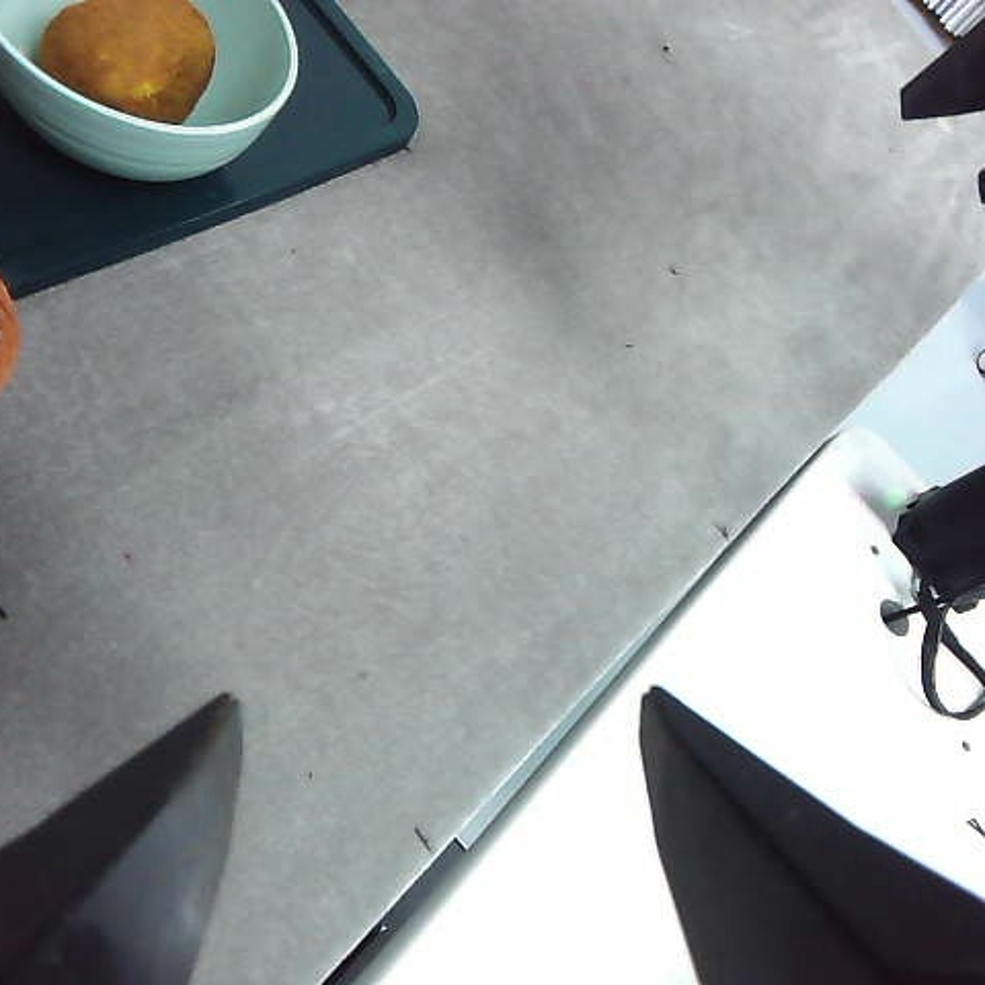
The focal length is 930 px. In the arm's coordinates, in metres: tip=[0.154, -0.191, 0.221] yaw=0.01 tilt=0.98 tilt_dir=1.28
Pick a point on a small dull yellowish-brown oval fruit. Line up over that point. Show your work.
Small dull yellowish-brown oval fruit: pixel (138, 56)
Spot straight below the gripper: (181, 920)
Gap right in the image ≈ -0.068 m
Gap up in the image ≈ 0.287 m
Image right, in the arm's axes = (cos(yaw), sin(yaw)) = (cos(0.01), sin(0.01)) = (1.000, 0.010)
Image up, in the arm's axes = (-sin(yaw), cos(yaw)) = (-0.010, 1.000)
Move = gap right · image right + gap up · image up = -0.068 · (1.000, 0.010) + 0.287 · (-0.010, 1.000) = (-0.071, 0.286) m
Target = tip + move = (0.154, -0.191) + (-0.071, 0.286) = (0.083, 0.095) m
Length of the move = √((-0.071)² + 0.286²) = 0.295 m
Lined up before moving (within 0.02 m)? 0.295 ≥ 0.02, so no
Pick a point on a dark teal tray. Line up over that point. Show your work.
Dark teal tray: pixel (52, 220)
Spot straight below the gripper: (181, 920)
Gap right in the image ≈ -0.087 m
Gap up in the image ≈ 0.240 m
Image right, in the arm's axes = (cos(yaw), sin(yaw)) = (cos(0.01), sin(0.01)) = (1.000, 0.010)
Image up, in the arm's axes = (-sin(yaw), cos(yaw)) = (-0.010, 1.000)
Move = gap right · image right + gap up · image up = -0.087 · (1.000, 0.010) + 0.240 · (-0.010, 1.000) = (-0.089, 0.239) m
Target = tip + move = (0.154, -0.191) + (-0.089, 0.239) = (0.065, 0.048) m
Length of the move = √((-0.089)² + 0.239²) = 0.255 m
Lined up before moving (within 0.02 m)? 0.255 ≥ 0.02, so no
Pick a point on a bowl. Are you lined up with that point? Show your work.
Bowl: pixel (253, 81)
Spot straight below the gripper: (181, 920)
Gap right in the image ≈ -0.025 m (as if seen from straight overhead; perspective puts the point's pixel right of the landing spot)
Gap up in the image ≈ 0.312 m
Image right, in the arm's axes = (cos(yaw), sin(yaw)) = (cos(0.01), sin(0.01)) = (1.000, 0.010)
Image up, in the arm's axes = (-sin(yaw), cos(yaw)) = (-0.010, 1.000)
Move = gap right · image right + gap up · image up = -0.025 · (1.000, 0.010) + 0.312 · (-0.010, 1.000) = (-0.028, 0.312) m
Target = tip + move = (0.154, -0.191) + (-0.028, 0.312) = (0.126, 0.121) m
Length of the move = √((-0.028)² + 0.312²) = 0.313 m
Lined up (within 0.02 m)? 0.313 ≥ 0.02, so no
